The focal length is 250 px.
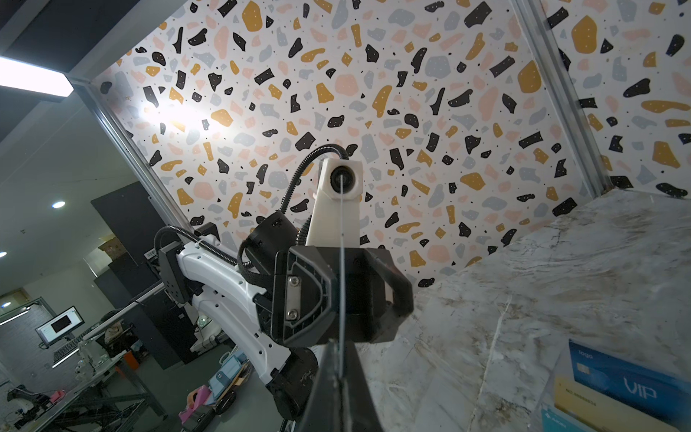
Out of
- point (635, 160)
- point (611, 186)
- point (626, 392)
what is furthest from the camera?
point (611, 186)

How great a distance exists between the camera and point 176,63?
67.0cm

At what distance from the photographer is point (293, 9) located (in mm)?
629

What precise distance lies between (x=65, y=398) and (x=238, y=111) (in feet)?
11.489

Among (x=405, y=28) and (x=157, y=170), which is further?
(x=157, y=170)

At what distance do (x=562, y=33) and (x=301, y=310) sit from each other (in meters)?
0.747

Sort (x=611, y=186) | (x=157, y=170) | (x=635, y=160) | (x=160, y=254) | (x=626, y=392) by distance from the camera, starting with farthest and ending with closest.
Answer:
(x=157, y=170)
(x=611, y=186)
(x=635, y=160)
(x=160, y=254)
(x=626, y=392)

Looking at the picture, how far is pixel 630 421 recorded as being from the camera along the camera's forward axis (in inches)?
9.24

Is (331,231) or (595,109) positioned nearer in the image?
(331,231)

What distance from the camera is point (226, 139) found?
2.310 ft

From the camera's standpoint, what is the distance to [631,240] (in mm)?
454

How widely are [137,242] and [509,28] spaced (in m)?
1.161

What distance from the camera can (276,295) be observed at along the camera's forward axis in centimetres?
20.1

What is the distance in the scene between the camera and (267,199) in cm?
73.2

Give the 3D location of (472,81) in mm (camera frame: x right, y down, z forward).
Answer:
(315, -313, 620)

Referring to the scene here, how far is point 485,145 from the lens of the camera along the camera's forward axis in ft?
2.129

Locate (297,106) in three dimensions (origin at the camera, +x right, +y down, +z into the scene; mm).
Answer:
(-133, -279, 675)

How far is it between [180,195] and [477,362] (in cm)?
83.1

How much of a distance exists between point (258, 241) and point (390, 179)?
1.609ft

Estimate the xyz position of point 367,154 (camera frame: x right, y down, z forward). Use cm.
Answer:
(6.0, -15.8, 68.5)

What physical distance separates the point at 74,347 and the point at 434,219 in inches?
137.81

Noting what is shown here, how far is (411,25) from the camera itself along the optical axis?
609mm

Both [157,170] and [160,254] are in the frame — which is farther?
[157,170]
